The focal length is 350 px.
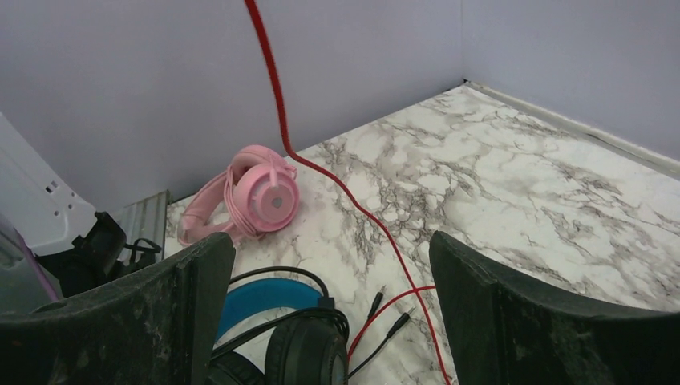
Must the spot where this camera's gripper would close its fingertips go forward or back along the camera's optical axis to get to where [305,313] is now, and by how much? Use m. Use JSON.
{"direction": "forward", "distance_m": 0.185}

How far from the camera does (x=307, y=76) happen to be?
0.721 m

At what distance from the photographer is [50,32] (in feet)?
1.776

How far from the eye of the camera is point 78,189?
2.218ft

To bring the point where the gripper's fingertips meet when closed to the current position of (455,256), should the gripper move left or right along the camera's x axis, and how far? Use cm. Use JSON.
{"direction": "right", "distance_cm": 4.3}

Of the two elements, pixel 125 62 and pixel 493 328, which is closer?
pixel 493 328

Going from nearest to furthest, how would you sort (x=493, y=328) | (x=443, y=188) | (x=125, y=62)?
(x=493, y=328) < (x=443, y=188) < (x=125, y=62)

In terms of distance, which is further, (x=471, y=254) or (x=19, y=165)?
(x=19, y=165)

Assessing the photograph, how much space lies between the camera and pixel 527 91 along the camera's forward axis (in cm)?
68.8

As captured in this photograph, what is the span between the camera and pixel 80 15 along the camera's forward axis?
54.3 centimetres

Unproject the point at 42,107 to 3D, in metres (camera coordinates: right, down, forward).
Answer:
(-0.512, -0.150, 0.587)

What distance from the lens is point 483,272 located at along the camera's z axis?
95 mm

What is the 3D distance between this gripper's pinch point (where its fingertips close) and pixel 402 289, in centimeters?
30.3

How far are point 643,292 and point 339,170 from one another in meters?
0.459

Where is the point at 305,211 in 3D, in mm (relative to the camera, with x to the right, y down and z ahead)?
(-60, 28, 585)

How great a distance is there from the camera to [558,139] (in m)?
0.575

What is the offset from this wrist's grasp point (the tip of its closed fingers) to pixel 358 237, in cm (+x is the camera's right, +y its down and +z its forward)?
(2.9, 4.3, 36.2)

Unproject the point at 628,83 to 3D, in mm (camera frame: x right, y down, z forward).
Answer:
(419, -163, 503)

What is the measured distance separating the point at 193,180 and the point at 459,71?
67.5 centimetres

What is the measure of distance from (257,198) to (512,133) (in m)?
0.456

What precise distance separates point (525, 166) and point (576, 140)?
10.7cm

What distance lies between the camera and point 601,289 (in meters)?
0.368

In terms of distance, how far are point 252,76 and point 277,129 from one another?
12.3cm

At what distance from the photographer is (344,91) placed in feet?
2.517

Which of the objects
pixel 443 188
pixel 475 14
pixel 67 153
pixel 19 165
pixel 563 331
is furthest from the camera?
pixel 475 14

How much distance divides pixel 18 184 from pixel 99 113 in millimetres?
315

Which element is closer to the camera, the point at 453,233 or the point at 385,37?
the point at 453,233
